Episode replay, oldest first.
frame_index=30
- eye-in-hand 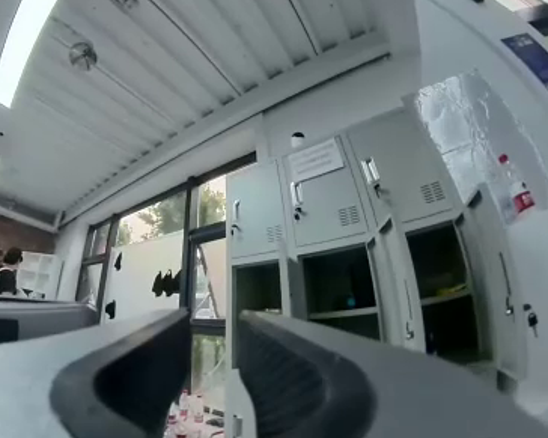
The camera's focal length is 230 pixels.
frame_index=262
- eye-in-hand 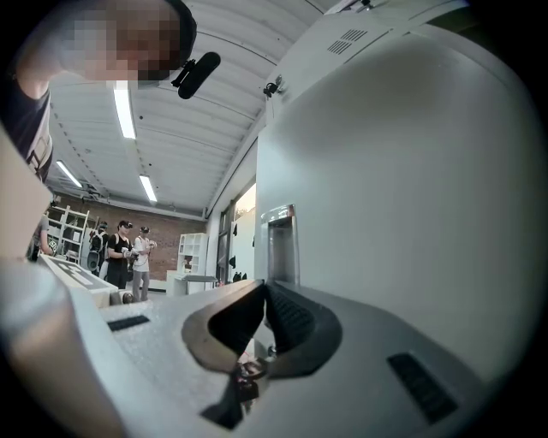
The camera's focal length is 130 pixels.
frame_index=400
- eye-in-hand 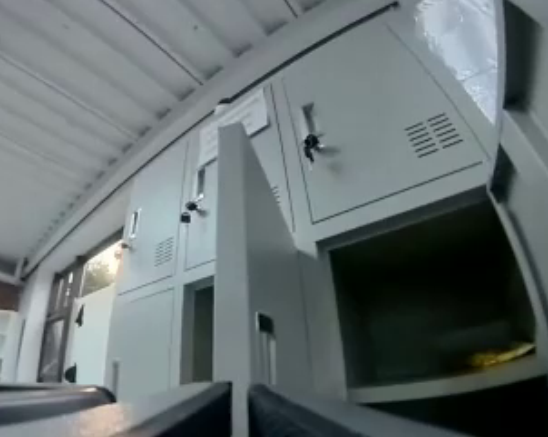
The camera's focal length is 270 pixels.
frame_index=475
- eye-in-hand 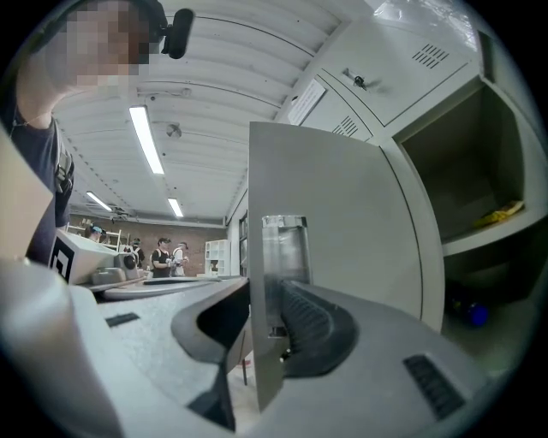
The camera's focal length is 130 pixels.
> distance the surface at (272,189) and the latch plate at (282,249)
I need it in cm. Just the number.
6
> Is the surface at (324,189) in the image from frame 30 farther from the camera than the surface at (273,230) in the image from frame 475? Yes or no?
Yes.
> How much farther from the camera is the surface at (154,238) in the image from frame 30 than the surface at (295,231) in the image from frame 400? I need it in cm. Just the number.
200
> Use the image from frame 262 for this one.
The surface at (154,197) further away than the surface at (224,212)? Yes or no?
No.
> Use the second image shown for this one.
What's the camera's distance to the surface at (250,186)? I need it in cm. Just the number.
241
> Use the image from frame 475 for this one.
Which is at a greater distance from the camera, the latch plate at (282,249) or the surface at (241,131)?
surface at (241,131)
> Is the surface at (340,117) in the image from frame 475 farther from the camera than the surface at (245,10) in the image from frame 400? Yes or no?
No.
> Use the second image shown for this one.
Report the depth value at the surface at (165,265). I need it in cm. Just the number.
326
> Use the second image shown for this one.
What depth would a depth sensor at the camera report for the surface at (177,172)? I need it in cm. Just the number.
237
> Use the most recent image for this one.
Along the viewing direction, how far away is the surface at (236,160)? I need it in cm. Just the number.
221
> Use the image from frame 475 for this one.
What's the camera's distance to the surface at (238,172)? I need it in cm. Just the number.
254
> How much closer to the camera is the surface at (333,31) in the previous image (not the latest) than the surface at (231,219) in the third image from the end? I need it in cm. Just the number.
162
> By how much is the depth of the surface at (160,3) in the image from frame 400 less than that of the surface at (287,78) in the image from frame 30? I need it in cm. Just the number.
43
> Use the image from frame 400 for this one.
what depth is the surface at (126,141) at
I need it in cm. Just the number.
202
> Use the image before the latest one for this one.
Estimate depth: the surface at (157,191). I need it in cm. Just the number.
76
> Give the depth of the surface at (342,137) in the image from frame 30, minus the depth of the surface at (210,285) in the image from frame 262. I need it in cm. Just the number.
-187
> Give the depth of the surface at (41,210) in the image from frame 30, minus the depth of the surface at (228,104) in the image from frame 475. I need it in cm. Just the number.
176
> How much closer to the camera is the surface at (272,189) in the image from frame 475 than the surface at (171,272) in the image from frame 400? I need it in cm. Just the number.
44
